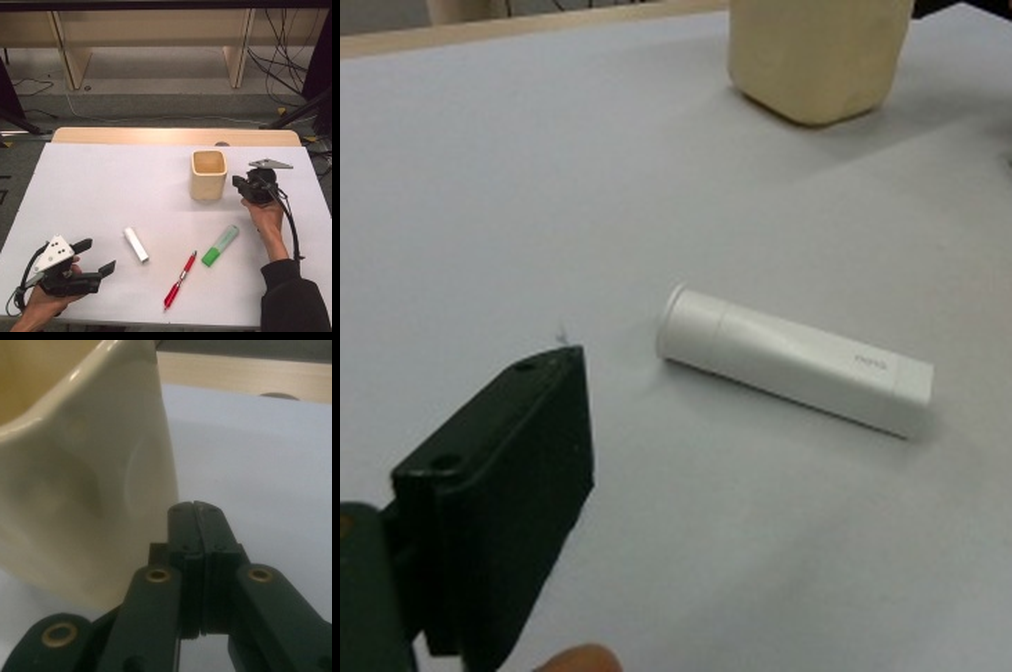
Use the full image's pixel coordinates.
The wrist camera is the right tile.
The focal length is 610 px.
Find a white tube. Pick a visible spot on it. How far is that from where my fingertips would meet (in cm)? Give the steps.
Where the fingertips would meet: at (819, 376), depth ≈ 11.4 cm
White tube: at (795, 362), depth ≈ 19.3 cm
Ahead = object depth - fingertip depth = 19.3 - 11.4 = 7.9 cm
Right of the fingertips ≈ -0.1 cm
Down from the fingertips ≈ 0.1 cm
Total distance = sqrt(ahead^2 + right^2 + down^2) = sqrt(7.9^2 + (-0.1)^2 + 0.1^2) = 7.9 cm
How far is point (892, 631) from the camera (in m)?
0.15
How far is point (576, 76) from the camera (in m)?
0.37
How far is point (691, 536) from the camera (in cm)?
16.7
